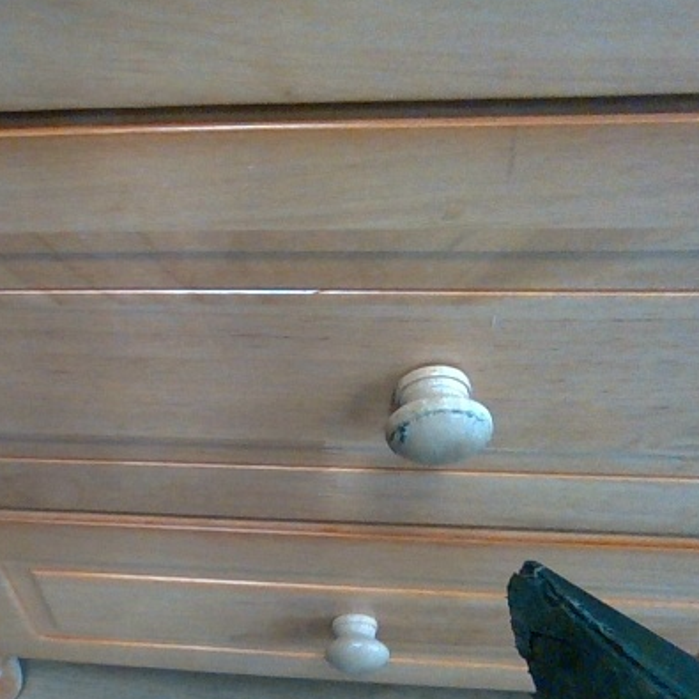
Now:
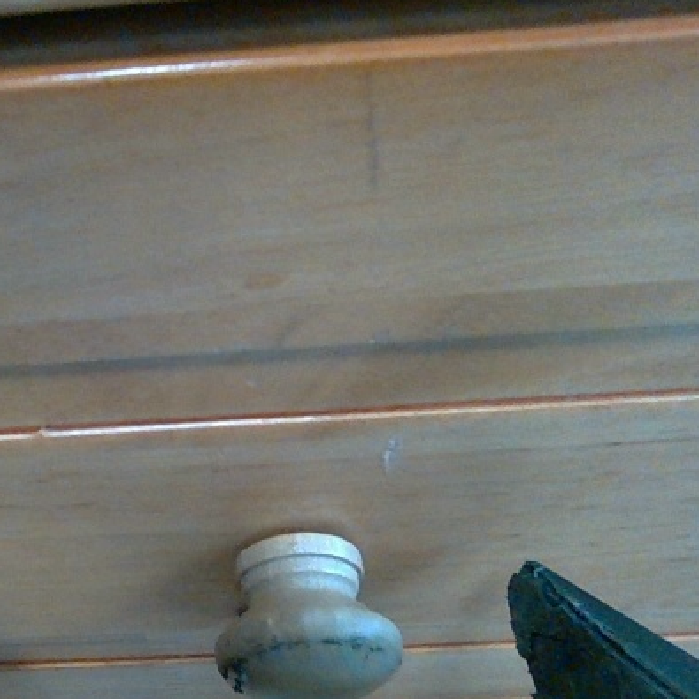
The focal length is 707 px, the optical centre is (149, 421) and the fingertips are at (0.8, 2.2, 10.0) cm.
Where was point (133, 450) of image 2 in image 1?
[362, 304]
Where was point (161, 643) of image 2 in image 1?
[332, 450]
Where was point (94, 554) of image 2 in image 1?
[318, 373]
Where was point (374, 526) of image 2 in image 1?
[480, 366]
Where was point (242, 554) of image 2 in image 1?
[403, 378]
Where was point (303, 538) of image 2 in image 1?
[440, 368]
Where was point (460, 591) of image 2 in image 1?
[523, 422]
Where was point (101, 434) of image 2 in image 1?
[348, 294]
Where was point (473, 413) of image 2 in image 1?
[543, 295]
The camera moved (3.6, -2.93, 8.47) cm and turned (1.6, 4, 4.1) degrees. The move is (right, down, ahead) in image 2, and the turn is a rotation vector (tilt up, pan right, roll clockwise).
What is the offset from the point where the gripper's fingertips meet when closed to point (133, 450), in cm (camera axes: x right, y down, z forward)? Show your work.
In image 1: (362, 304)
Lens distortion: small
Without the rotation = (362, 304) rotated by (-1.6, -4, -4.1) degrees = (300, 313)
Shift in x = 300 − 133 = 167 px
Pixels from centre = 300 − 149 = 151 px
Depth = (focal length × move right − pixels from centre × move ahead) / shift = (707 × 3.6 − 151 × 8.47) / 167 = (2545.2 − 1278.97) / 167 = 1266.23 / 167 = 7.6 cm
Right of the camera = (x − centre x) × depth / focal length = (133 − 149) × 7.6 / 707 = -0.2 cm
Down from the camera = (y − centre y) × depth / focal length = (450 − 421) × 7.6 / 707 = 0.3 cm
Offset = (right, down, depth) − fingertips = (-0.2, 0.3, 7.6) − (0.8, 2.2, 10.0) = (-1.0, -1.9, -2.4) cm
Between the fingers? no
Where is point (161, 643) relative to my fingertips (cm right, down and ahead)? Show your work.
In image 1: (332, 450)
Lens distortion: small
Without the rotation = (332, 450) rotated by (-1.6, -4, -4.1) degrees = (283, 458)
Shift in y = 458 − 643 = -185 px
Pixels from centre = 458 − 421 = 37 px
Depth = (focal length × move down − pixels from centre × move ahead) / shift = (707 × (-2.93) − 37 × 8.47) / (-185) = (-2071.51 − 313.39) / (-185) = -2384.9 / (-185) = 12.9 cm
Right of the camera = (x − centre x) × depth / focal length = (161 − 149) × 12.9 / 707 = 0.2 cm
Down from the camera = (y − centre y) × depth / focal length = (643 − 421) × 12.9 / 707 = 4.1 cm
Offset = (right, down, depth) − fingertips = (0.2, 4.1, 12.9) − (0.8, 2.2, 10.0) = (-0.6, 1.9, 2.9) cm
Between the fingers? no
